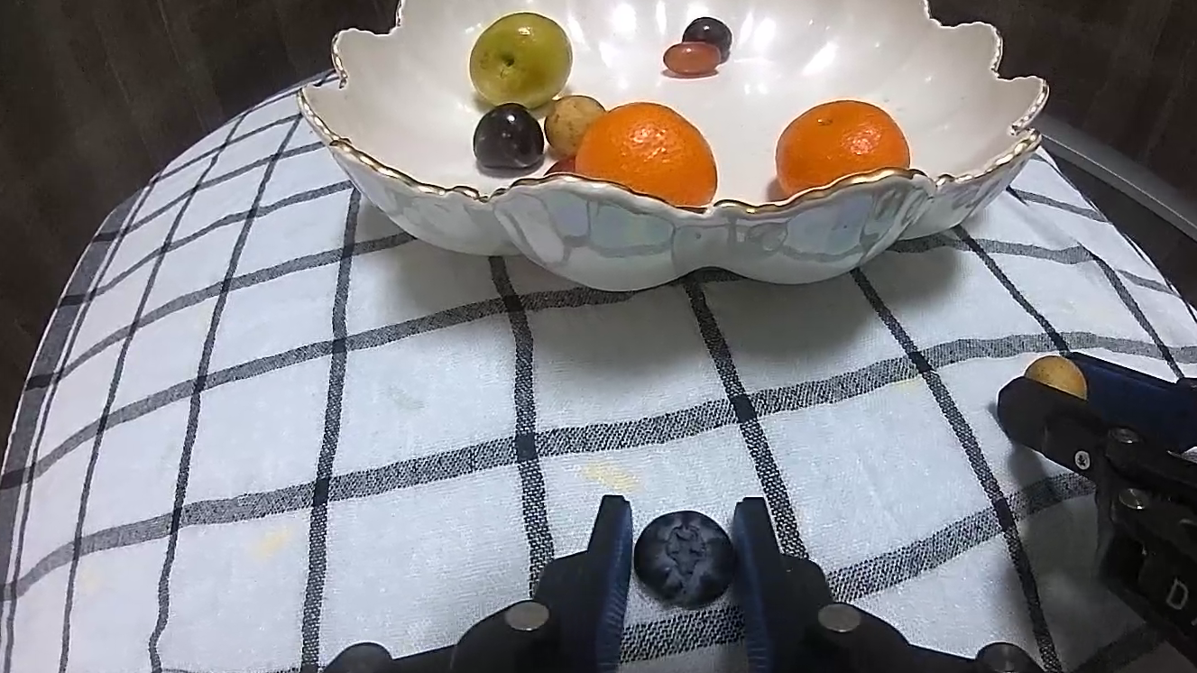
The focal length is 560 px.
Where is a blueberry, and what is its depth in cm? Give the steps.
Pixel: (685, 558)
Opposite edges: (649, 523), (721, 595)
Apparent span = √((721 − 649)² + (595 − 523)²) = 102 px
Actual span ≈ 2.2 cm
Distance from the camera = focal length × actual span ÷ apparent span = 560 × 2.2 ÷ 102 = 12.1 cm
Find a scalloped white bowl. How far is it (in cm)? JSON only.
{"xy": [400, 111], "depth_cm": 19.1}
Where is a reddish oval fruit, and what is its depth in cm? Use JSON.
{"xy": [690, 58], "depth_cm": 24.9}
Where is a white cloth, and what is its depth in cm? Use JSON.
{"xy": [264, 461], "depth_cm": 12.9}
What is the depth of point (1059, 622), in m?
0.108
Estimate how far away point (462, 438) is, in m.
0.140
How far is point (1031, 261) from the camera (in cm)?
18.9
